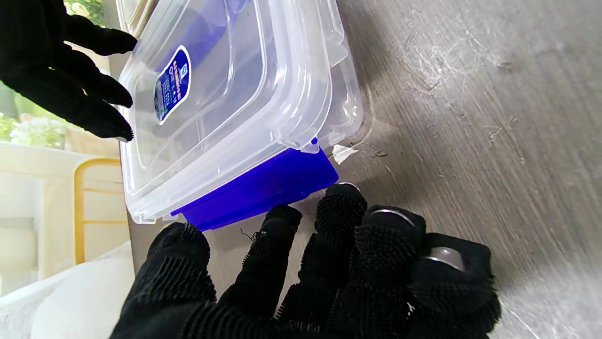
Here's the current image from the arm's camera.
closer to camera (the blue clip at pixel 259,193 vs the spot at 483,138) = The spot at 483,138.
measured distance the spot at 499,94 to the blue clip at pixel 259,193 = 0.124 m.
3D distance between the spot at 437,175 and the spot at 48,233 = 0.470 m.
